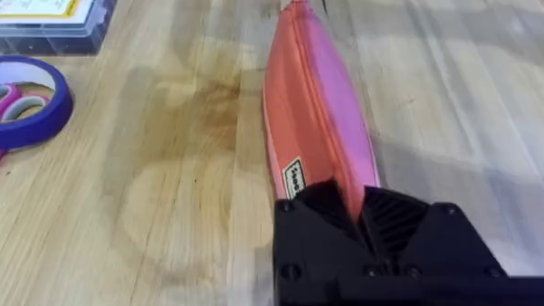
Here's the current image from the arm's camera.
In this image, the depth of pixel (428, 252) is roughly 11.1 centimeters.
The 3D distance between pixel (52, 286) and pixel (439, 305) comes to 25.6 centimeters.
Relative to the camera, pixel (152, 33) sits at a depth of 39.3 centimeters.
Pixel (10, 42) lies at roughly 34.7 centimeters from the camera.
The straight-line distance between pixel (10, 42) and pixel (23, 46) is 1.1 centimeters.
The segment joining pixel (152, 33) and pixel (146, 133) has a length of 14.8 centimeters.
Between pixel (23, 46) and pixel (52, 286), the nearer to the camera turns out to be pixel (52, 286).
